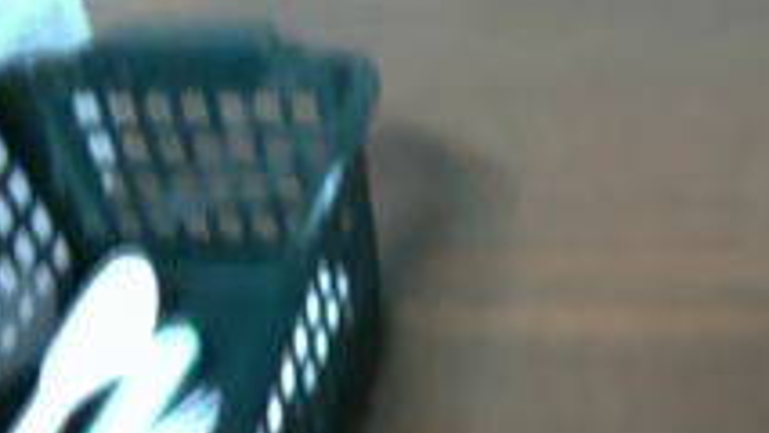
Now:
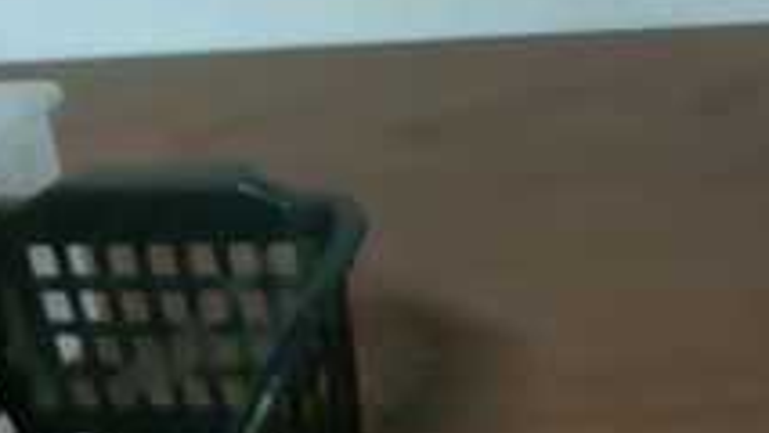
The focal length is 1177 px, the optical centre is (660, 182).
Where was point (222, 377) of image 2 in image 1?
[252, 208]
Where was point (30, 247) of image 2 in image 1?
[74, 94]
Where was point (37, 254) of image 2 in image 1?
[81, 101]
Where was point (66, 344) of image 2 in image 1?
[110, 179]
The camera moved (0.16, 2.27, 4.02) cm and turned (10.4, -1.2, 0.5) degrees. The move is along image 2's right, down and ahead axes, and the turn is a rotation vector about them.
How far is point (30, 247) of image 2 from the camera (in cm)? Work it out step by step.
In image 1: (74, 94)
Lens distortion: small
Corrected for the turn = (74, 94) rotated by (-10.4, 1.2, -0.5) degrees = (103, 313)
Disparity in x = 103 - 30 = 73 px
Pixels from centre = 103 - 660 = -557 px
Depth = (focal length * move right - pixels from centre * move ahead) / disparity = (1177 * 0.16 - (-557) * 4.02) / 73 = (188.32 - (-2239.14)) / 73 = 2427.46 / 73 = 33.3 cm
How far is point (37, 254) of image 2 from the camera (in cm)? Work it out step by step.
In image 1: (81, 101)
Lens distortion: small
Corrected for the turn = (81, 101) rotated by (-10.4, 1.2, -0.5) degrees = (109, 320)
Disparity in x = 109 - 37 = 72 px
Pixels from centre = 109 - 660 = -551 px
Depth = (focal length * move right - pixels from centre * move ahead) / disparity = (1177 * 0.16 - (-551) * 4.02) / 72 = (188.32 - (-2215.02)) / 72 = 2403.34 / 72 = 33.4 cm
